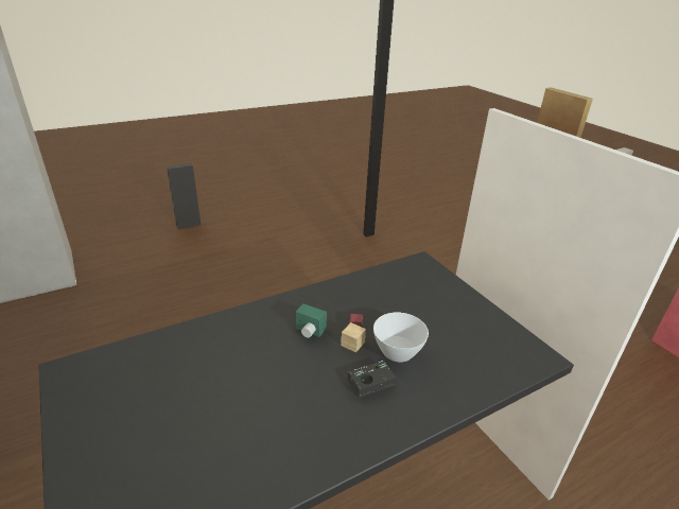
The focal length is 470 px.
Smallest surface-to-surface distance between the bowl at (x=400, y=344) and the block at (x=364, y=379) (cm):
1.9 cm
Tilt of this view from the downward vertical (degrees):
58 degrees
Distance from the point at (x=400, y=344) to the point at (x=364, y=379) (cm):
14.8 cm
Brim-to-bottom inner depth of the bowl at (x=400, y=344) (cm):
5.6 cm
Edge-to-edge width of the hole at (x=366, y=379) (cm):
2.7 cm
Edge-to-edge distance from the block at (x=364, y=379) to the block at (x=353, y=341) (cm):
6.9 cm
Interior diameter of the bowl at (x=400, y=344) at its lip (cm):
12.2 cm
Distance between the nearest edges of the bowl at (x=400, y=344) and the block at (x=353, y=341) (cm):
2.3 cm
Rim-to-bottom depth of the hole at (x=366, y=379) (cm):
1.3 cm
